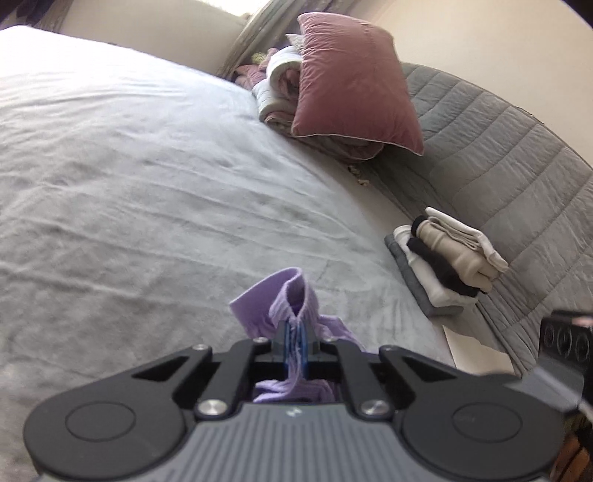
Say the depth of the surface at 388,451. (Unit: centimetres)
4.4 cm.
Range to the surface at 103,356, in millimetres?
I'd estimate 141 mm.
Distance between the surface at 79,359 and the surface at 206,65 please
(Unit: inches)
Just about 93.5 in.
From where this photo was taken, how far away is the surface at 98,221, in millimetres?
The surface at 98,221 sits about 209 mm away.
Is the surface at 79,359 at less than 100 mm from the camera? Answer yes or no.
No
